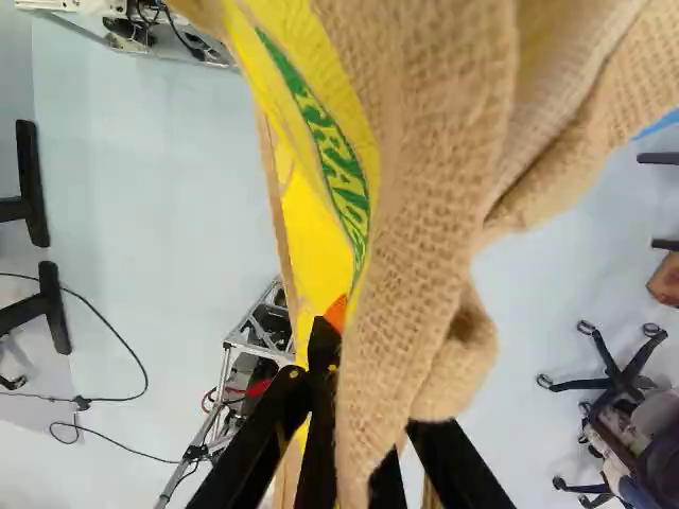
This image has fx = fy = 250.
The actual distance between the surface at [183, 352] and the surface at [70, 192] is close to 94.3 cm.
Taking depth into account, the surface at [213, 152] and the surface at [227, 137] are 8.8 cm apart.
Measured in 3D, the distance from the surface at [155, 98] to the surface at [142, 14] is 49.4 cm.
